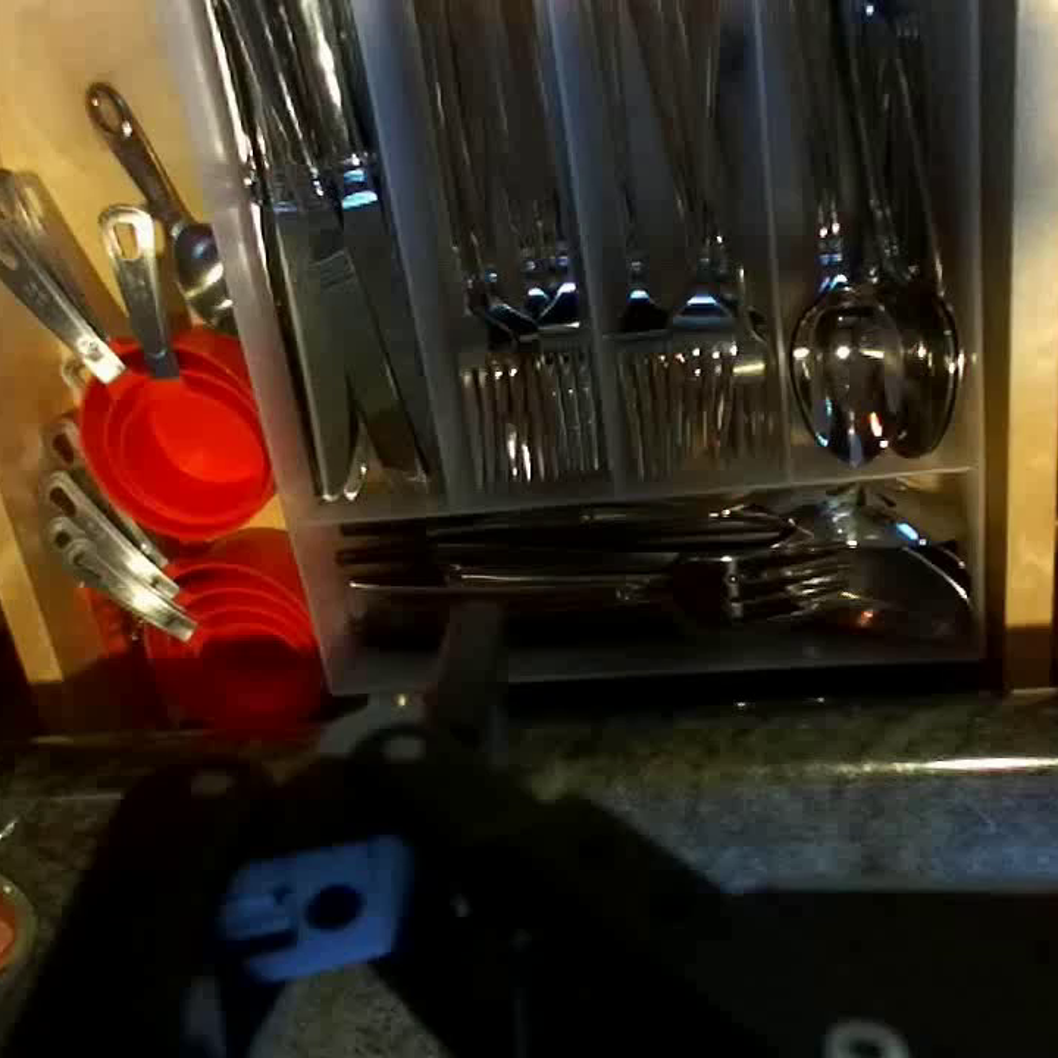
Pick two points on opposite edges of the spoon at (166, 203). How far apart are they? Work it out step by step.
Actual span ≈ 11.0 cm
Edge pixels: (105, 84), (233, 332)
Span in pixels = √((233 - 105)² + (332 - 84)²) = 279 px
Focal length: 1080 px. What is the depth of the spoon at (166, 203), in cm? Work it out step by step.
Depth = focal length × actual span / span in pixels = 1080 × 11.0 / 279 = 42.6 cm
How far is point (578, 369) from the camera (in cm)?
43.9
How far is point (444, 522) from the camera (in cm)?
47.5
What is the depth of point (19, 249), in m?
0.442
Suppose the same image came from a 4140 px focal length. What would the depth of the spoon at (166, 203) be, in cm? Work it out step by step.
Depth = focal length × actual span / span in pixels = 4140 × 11.0 / 279 = 163.2 cm
